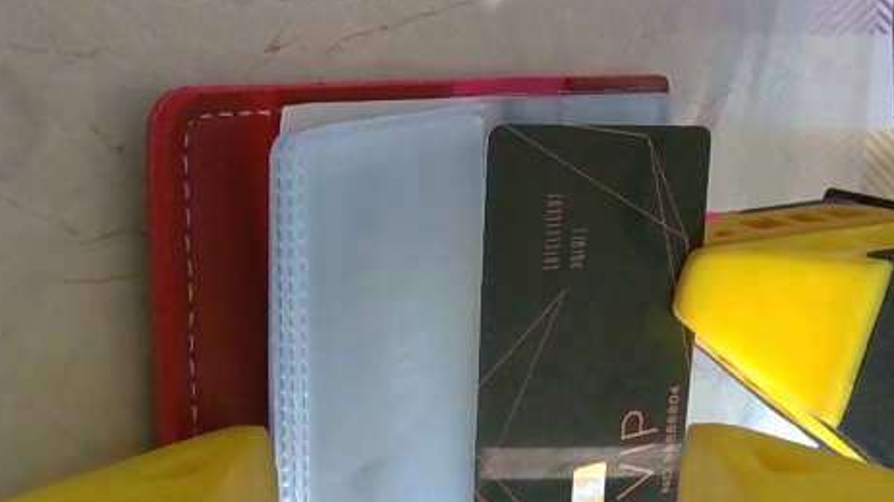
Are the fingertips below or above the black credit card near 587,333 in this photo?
below
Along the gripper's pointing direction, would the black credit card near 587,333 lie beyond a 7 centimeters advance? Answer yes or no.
no
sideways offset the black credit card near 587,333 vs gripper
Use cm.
right 2.2
